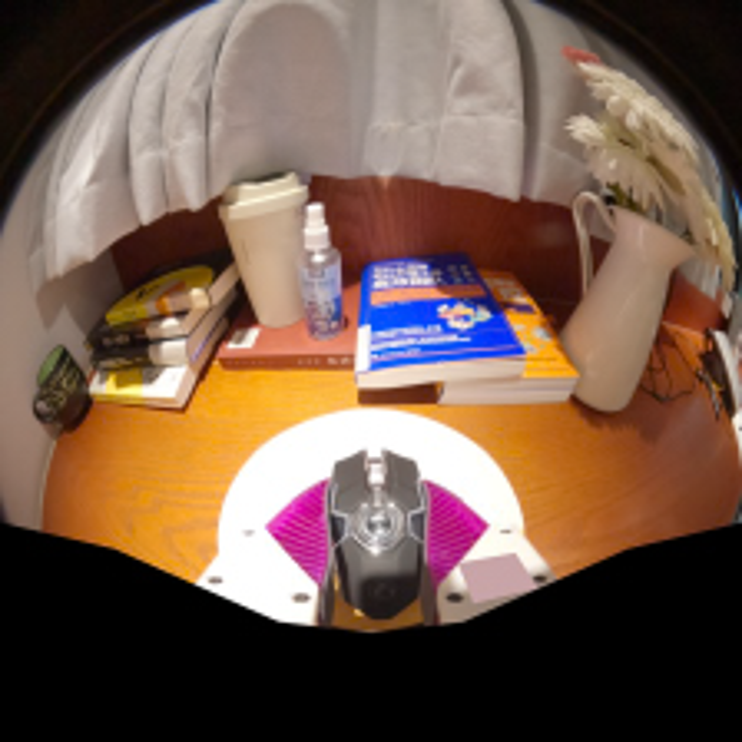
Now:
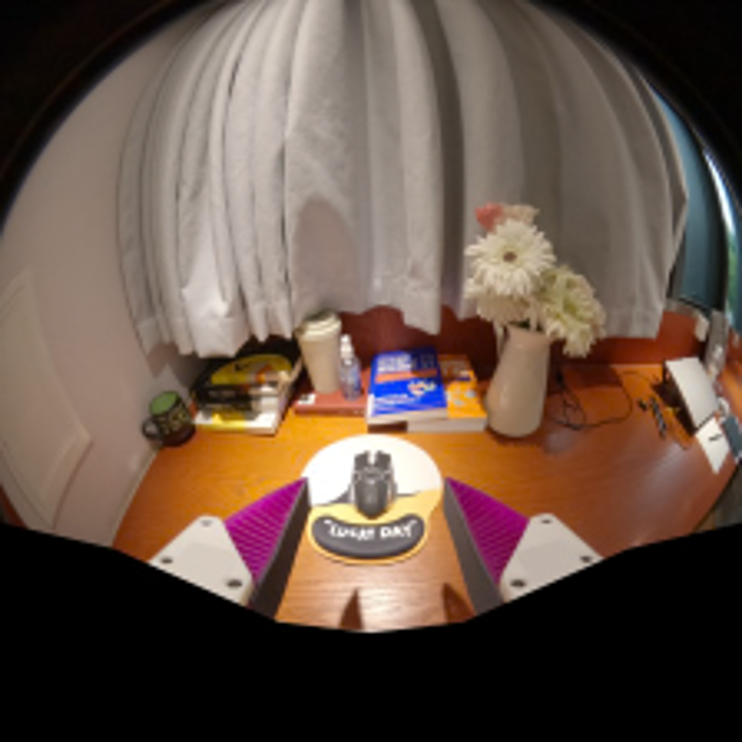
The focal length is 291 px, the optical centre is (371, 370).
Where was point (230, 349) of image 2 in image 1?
[88, 245]
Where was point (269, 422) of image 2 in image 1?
[175, 385]
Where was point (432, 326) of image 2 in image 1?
[508, 180]
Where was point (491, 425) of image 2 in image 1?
[578, 392]
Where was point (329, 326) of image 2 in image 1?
[283, 188]
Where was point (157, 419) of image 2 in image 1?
[42, 390]
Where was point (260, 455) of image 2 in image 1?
[159, 451]
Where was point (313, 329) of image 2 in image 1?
[249, 194]
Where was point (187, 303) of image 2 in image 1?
[60, 193]
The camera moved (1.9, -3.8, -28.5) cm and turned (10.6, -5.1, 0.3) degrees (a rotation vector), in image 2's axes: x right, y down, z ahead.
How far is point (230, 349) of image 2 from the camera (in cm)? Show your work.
Match in image 1: (88, 245)
Lens distortion: too large to triangulate
Estimated depth ≈ 44.2 cm
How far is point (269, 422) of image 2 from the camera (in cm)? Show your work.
Match in image 1: (175, 385)
Lens distortion: too large to triangulate
Estimated depth ≈ 54.6 cm
